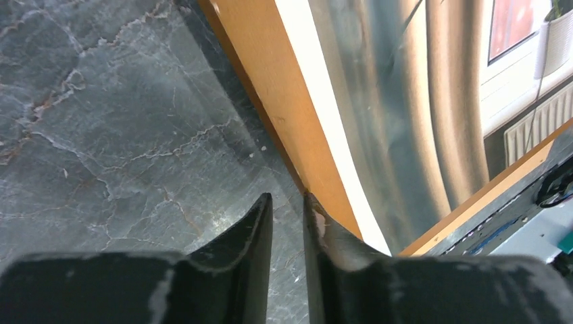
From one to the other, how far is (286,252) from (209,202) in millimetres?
81

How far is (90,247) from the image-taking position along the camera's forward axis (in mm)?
135

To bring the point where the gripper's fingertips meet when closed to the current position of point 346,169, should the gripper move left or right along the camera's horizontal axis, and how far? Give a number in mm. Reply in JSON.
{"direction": "right", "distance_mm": 37}

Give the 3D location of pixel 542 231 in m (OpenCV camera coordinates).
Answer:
(0.488, 0.134, 0.561)

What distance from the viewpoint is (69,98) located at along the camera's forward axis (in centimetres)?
10.2

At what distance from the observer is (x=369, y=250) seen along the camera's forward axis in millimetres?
80

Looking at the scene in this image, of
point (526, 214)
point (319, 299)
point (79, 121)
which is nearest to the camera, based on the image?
point (319, 299)

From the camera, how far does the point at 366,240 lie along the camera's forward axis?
9.05 inches

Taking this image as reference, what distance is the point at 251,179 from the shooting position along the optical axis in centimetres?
16.0

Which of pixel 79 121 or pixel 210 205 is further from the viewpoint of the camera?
pixel 210 205

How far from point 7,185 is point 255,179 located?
101 mm

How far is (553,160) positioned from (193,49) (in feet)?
1.572

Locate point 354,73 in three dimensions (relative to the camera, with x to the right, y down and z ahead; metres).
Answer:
(0.032, -0.045, 0.149)

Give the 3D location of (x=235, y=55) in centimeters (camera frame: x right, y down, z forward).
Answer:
(-2.3, -4.5, 12.0)

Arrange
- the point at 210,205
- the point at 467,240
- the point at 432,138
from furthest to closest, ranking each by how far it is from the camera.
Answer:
the point at 467,240 > the point at 432,138 > the point at 210,205

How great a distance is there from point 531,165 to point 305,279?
10.52 inches

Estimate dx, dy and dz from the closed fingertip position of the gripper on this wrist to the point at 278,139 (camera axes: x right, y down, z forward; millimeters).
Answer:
(-5, -31, 1)

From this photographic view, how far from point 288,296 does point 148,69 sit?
20.6cm

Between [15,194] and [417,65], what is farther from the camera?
[417,65]

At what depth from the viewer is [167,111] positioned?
4.75 inches

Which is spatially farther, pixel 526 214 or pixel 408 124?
pixel 526 214

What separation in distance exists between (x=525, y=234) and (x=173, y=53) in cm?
63.4

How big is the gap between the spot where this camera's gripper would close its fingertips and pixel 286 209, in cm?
3.9

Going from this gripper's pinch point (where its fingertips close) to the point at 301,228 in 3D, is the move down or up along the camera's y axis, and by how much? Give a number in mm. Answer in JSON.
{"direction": "down", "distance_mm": 27}

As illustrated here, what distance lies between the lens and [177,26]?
107mm

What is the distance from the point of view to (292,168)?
164 millimetres

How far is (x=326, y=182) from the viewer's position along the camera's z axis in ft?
0.588
